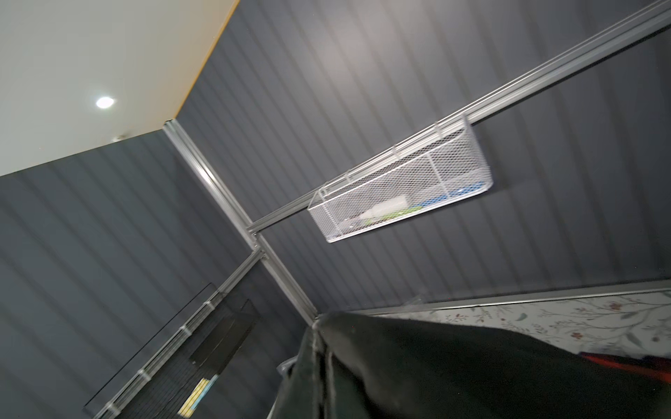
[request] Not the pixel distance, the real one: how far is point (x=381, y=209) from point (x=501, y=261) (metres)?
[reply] Around 0.346 meters
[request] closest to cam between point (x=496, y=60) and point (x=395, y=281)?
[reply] Point (x=496, y=60)
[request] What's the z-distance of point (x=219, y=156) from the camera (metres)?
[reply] Around 0.855 meters
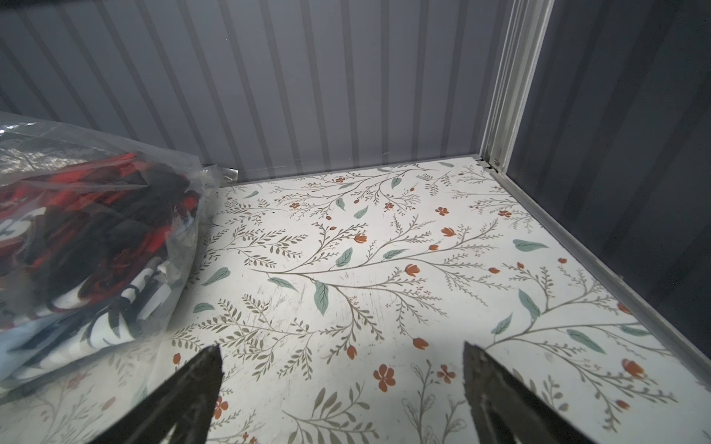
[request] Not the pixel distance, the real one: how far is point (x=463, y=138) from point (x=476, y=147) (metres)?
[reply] Around 0.037 meters
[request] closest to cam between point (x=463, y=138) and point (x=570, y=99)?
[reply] Point (x=570, y=99)
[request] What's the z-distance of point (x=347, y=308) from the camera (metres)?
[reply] Around 0.235 meters
